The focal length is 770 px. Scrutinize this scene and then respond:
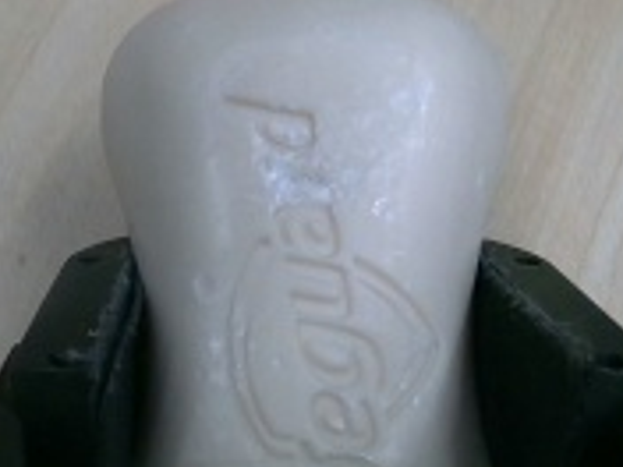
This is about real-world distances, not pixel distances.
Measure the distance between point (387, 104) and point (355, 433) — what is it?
0.03 meters

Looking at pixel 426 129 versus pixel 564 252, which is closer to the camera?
pixel 426 129

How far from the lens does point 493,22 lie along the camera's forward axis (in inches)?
5.79

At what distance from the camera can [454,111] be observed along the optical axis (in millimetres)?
79

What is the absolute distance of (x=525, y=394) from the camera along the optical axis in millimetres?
77

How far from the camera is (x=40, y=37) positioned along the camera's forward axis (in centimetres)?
13.8

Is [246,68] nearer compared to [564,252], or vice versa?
[246,68]

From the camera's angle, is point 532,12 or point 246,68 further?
point 532,12

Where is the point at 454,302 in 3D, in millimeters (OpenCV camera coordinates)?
(14, 7, 79)

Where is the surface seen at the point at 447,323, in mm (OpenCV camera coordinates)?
(13, 9, 77)

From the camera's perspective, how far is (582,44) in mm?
148

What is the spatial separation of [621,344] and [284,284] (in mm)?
31

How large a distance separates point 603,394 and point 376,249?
0.02 meters

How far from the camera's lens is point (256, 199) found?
0.238 ft

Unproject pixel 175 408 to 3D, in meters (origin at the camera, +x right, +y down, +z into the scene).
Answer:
(-0.013, 0.017, 0.071)

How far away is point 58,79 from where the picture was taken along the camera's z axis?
137 millimetres

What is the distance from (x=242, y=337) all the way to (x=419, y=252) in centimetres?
1.9

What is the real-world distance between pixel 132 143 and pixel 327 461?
3.7 cm

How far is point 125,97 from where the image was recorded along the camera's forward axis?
0.08 m

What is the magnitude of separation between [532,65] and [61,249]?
9.1cm

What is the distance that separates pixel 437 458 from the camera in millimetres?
73
